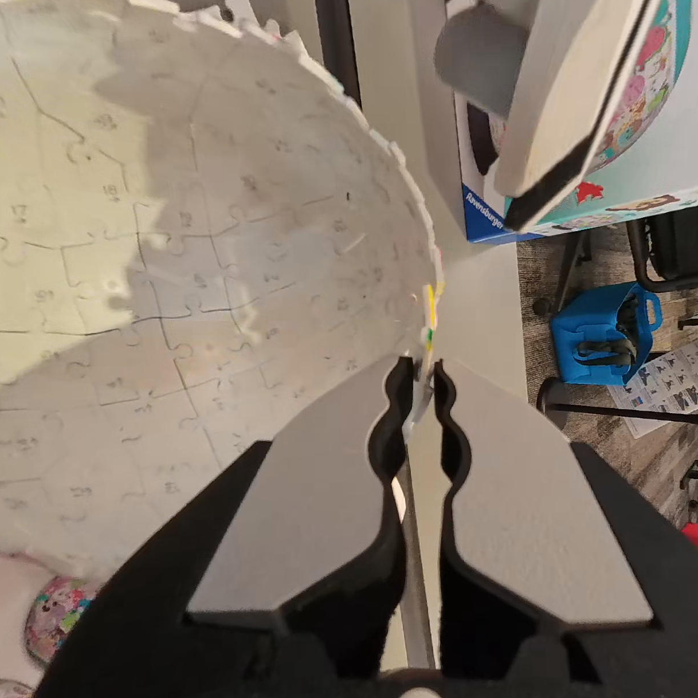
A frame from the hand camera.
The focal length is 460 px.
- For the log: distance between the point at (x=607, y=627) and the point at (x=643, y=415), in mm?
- 1741 mm.
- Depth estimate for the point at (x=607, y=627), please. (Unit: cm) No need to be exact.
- 5 cm.
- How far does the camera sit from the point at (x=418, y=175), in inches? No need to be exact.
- 12 in.
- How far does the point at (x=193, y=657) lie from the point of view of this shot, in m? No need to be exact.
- 0.06 m.
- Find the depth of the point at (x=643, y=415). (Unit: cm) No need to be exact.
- 146 cm.
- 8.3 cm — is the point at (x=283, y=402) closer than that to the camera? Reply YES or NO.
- NO.
